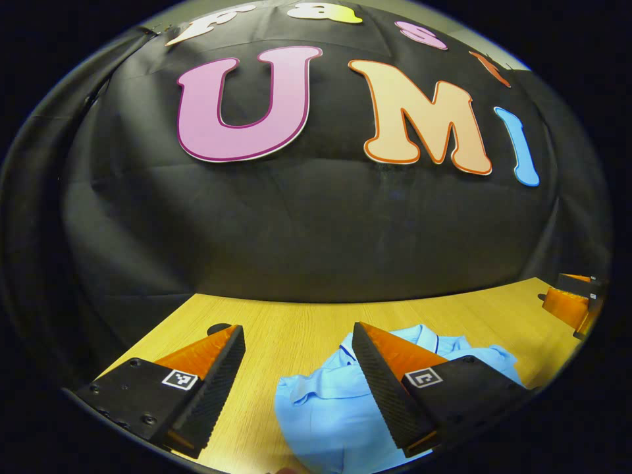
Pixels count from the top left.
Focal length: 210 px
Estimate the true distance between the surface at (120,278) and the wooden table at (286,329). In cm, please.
44.6 centimetres
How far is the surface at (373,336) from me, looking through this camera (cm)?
11.9 centimetres
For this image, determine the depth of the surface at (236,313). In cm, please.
37.5 centimetres
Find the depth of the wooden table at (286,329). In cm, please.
33.7 centimetres
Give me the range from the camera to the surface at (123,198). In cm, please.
34.0 centimetres
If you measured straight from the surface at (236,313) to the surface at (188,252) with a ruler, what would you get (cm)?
17.9 centimetres
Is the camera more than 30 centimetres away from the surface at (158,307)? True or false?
true
